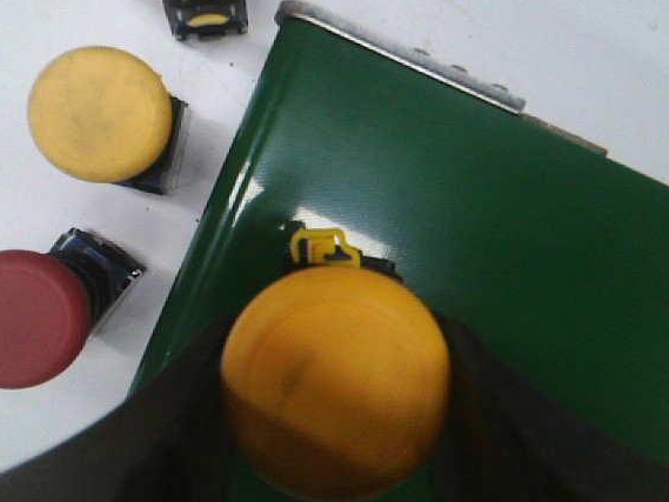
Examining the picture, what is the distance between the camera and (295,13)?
6.64 inches

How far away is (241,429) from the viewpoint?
0.10 meters

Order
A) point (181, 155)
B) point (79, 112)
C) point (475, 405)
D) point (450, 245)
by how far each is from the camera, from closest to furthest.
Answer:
1. point (475, 405)
2. point (79, 112)
3. point (450, 245)
4. point (181, 155)

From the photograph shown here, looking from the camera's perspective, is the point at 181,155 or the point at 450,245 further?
the point at 181,155

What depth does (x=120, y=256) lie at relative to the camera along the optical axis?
0.22 meters

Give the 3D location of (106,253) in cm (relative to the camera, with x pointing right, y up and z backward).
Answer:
(-8.4, -0.1, -21.2)

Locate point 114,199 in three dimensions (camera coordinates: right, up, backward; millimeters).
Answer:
(-87, 21, -229)

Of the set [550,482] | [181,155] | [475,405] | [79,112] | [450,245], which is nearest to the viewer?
[550,482]

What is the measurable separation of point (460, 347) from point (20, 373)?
4.70 inches

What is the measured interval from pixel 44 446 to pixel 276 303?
0.576ft

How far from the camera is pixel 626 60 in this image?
10.12 inches

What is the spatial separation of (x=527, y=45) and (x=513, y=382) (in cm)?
19.9

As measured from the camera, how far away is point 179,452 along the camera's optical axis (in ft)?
0.27

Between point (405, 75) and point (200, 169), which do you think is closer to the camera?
point (405, 75)

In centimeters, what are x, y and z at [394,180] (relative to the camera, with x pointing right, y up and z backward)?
(1.8, 2.2, -17.5)

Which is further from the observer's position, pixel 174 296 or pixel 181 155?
pixel 181 155

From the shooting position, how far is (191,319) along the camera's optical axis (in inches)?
6.65

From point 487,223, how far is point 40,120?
132mm

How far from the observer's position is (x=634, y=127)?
25.9 centimetres

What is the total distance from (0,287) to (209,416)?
0.296ft

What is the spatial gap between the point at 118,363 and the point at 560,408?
0.19 m

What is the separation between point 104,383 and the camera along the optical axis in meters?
0.23

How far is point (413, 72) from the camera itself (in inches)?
6.83
